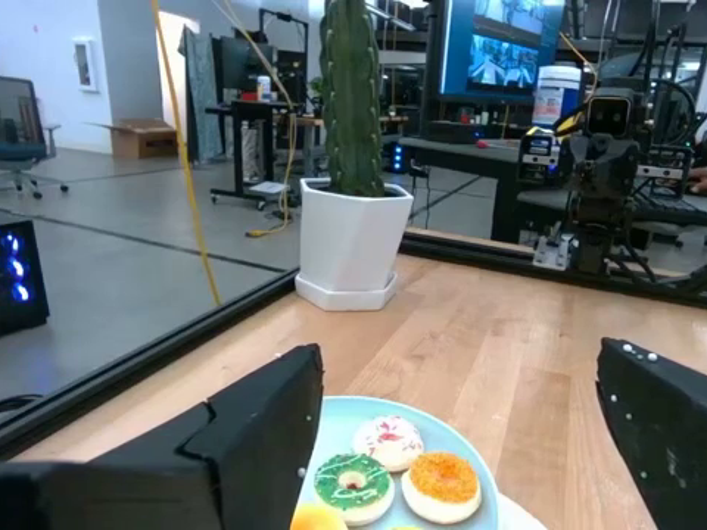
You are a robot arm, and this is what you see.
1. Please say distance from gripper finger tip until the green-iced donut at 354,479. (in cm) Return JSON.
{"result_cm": 22.4}
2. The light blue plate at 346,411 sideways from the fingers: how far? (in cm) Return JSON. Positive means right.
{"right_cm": -6.1}
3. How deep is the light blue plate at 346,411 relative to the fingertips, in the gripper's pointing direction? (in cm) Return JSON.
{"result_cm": 21.0}
